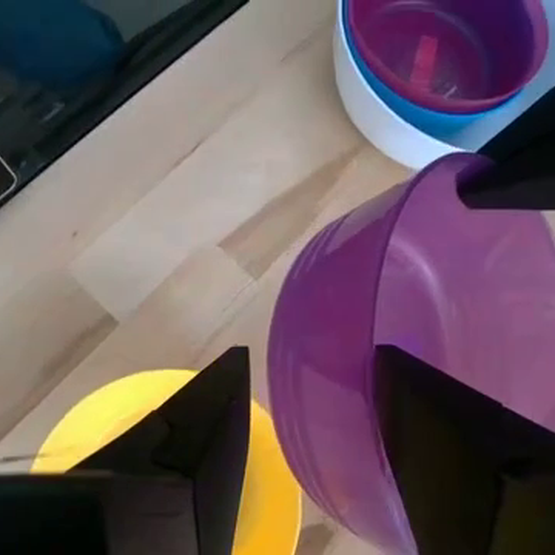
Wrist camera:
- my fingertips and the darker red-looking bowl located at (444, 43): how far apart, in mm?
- 308 millimeters
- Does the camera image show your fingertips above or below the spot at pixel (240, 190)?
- below
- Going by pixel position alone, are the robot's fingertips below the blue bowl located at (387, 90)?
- yes
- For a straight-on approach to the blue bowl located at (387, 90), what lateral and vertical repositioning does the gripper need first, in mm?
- 55 millimeters to the right, 57 millimeters up
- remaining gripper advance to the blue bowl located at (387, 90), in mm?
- 208 millimeters
